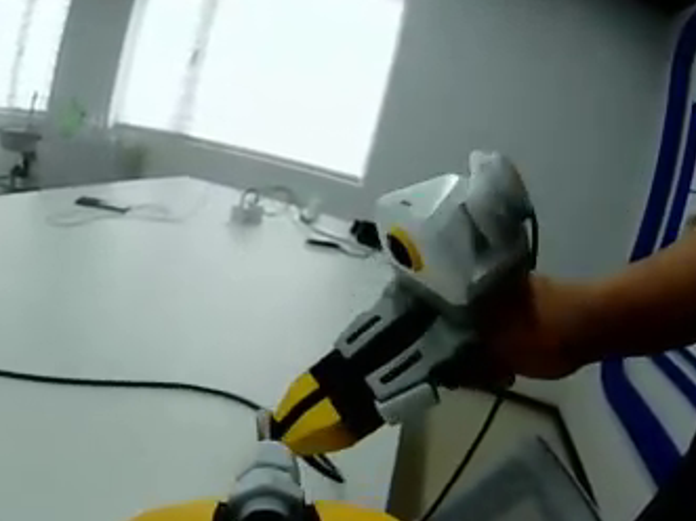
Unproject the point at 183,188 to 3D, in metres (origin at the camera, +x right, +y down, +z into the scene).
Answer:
(-0.689, -0.321, 1.794)

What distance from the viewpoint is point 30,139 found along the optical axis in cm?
243.8

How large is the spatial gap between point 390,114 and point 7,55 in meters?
3.300

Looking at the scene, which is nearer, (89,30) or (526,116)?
(526,116)

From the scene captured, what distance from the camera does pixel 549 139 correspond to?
214.6 cm

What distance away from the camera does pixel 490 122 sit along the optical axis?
2.206 m

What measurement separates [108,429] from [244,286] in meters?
0.522

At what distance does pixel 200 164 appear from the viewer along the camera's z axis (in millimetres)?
2590

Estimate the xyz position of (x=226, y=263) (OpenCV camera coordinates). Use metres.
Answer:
(-0.276, 0.005, 0.985)

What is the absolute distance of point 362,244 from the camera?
1647 millimetres

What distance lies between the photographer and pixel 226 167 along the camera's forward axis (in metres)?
2.560

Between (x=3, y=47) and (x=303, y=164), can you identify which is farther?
(x=3, y=47)

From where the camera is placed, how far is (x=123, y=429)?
0.383 metres

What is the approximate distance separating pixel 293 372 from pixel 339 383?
367 mm

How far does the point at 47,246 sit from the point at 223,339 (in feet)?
1.554

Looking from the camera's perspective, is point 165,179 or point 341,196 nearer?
point 165,179

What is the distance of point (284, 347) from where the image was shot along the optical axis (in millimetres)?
679

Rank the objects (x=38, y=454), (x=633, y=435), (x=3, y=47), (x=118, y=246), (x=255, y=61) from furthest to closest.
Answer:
(x=3, y=47)
(x=255, y=61)
(x=633, y=435)
(x=118, y=246)
(x=38, y=454)

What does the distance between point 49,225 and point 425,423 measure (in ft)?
6.111

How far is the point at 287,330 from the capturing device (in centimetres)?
74.2

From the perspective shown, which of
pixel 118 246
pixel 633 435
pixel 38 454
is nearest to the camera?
pixel 38 454

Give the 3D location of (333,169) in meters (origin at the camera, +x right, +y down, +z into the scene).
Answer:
(-0.073, -0.516, 2.482)

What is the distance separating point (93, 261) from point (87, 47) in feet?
9.141
